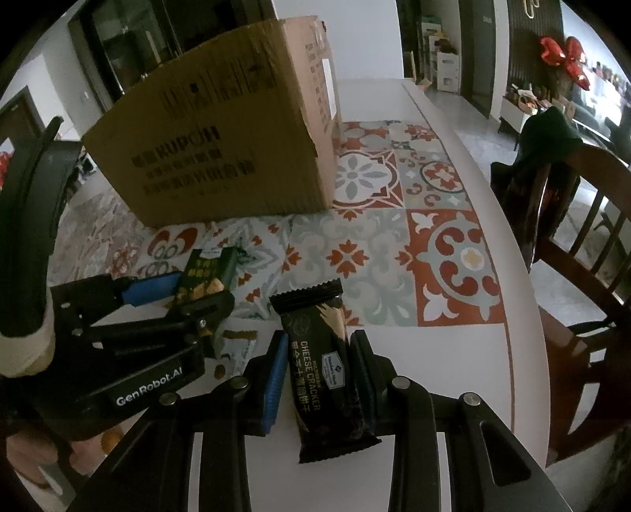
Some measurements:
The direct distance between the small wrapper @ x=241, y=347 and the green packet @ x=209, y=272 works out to 6.1 cm.
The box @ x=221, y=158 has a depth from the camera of 15.2 cm.
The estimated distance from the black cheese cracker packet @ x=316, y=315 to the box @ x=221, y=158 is 12.8 cm.
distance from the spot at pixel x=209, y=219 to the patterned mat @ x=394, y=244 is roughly 17.2 cm
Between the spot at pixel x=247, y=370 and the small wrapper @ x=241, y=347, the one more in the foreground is the spot at pixel x=247, y=370.
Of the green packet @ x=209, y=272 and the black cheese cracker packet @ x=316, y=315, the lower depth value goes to the black cheese cracker packet.
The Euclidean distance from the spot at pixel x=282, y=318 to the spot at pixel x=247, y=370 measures 4.3 cm.
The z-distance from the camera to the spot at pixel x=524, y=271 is 12.9 cm.
